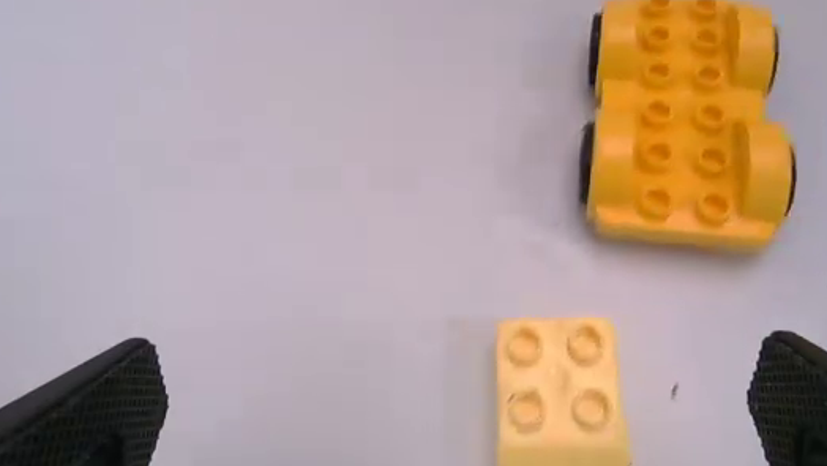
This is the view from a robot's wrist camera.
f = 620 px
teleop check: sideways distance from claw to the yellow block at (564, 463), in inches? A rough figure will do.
1 to the right
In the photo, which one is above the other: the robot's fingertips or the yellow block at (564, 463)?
the robot's fingertips
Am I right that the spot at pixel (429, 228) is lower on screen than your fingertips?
no
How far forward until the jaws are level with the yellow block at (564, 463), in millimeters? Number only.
30
